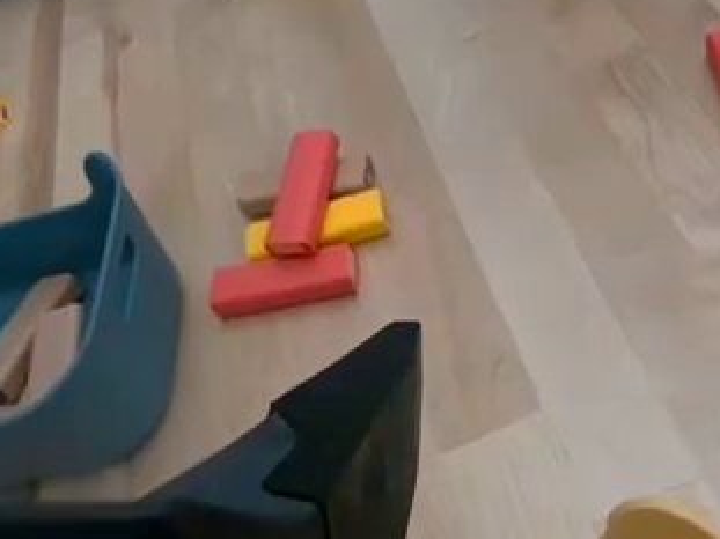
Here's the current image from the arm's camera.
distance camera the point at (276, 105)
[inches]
19.1 inches

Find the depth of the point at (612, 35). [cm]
41.9 centimetres

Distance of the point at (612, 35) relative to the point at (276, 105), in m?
0.213 metres

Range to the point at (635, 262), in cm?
33.4 centimetres

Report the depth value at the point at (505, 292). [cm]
35.0 centimetres

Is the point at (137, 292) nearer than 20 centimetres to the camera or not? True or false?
false

